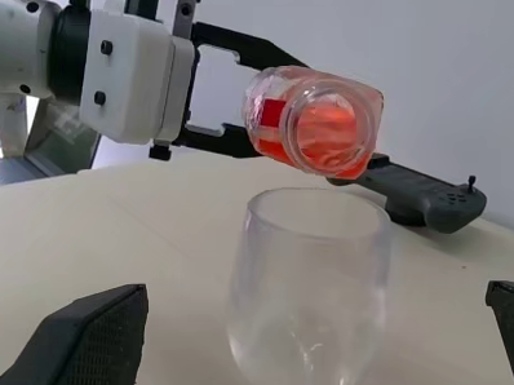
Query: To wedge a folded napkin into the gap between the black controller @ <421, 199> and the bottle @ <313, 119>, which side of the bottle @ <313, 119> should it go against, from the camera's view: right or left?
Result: right
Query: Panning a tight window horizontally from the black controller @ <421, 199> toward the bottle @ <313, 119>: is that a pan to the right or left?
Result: left
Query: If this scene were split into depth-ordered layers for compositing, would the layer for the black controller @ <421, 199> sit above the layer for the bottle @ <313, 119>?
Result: no
